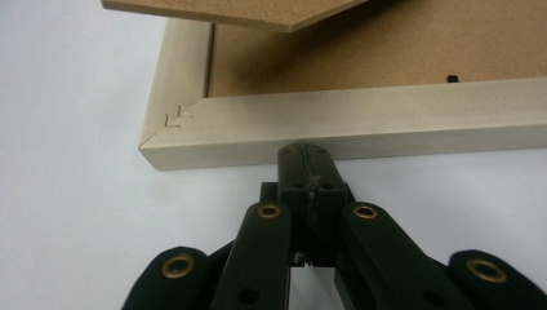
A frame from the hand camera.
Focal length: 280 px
1. Measure how far the surface at (x=96, y=93) and the surface at (x=510, y=94) are from each other.
0.200 metres
2. What's the z-distance of the surface at (x=510, y=94) from the camera?
0.113 metres
3. Could you check which is nearer to the camera, the surface at (x=337, y=65) or the surface at (x=164, y=92)?
the surface at (x=164, y=92)
4. Quick one: the surface at (x=96, y=93) or the surface at (x=409, y=239), which is farther out from the camera?
the surface at (x=96, y=93)
5. Next, the distance between the surface at (x=267, y=97) and the surface at (x=57, y=63).
0.138 metres
6. Depth-wise, the surface at (x=267, y=97) or the surface at (x=57, y=63): which comes first?
the surface at (x=267, y=97)
